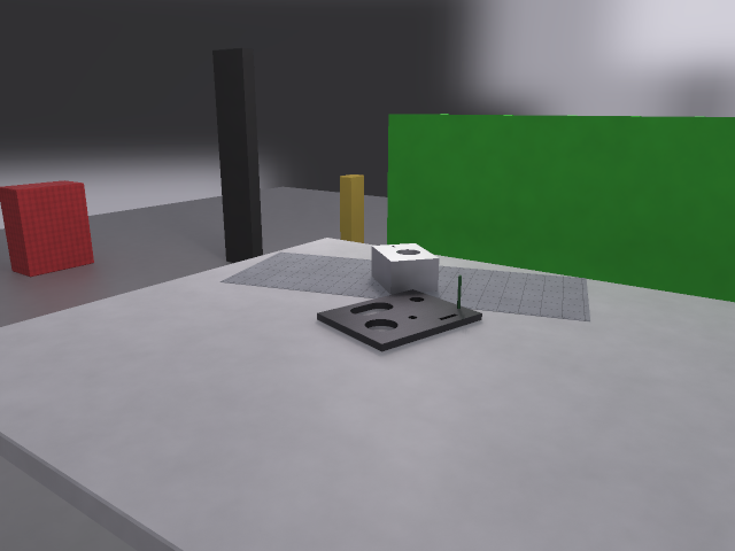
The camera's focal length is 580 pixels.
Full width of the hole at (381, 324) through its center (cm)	4.7 centimetres
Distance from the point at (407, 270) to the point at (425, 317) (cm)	15.1 centimetres
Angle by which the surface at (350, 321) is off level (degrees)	1°
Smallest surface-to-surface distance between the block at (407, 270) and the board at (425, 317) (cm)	1.2 centimetres
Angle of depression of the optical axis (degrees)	16°
